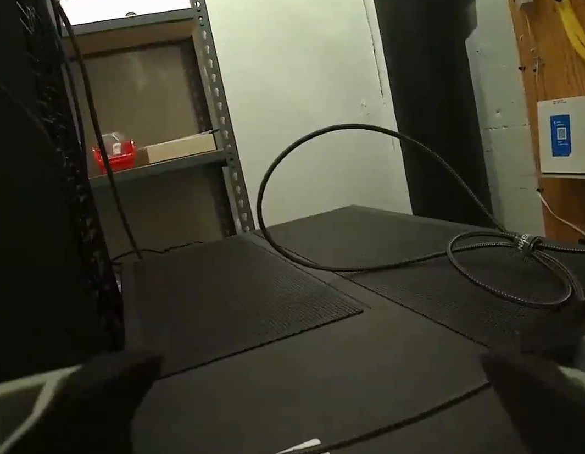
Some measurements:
camera-to-spot at pixel [373, 0] distance (feet):
5.7
the spot at pixel [481, 85] z-depth (feet):
5.7
viewer distance to the spot at pixel [446, 276] (feet):
1.2
farther object (the spot at pixel [310, 412] | the spot at pixel [159, 121]):
spot at pixel [159, 121]
the spot at pixel [154, 105] depth (feet):
5.5
viewer distance to the spot at pixel [543, 365] (feet):
0.3
the spot at pixel [481, 85] / the spot at pixel [543, 365] distance (feet):
5.9
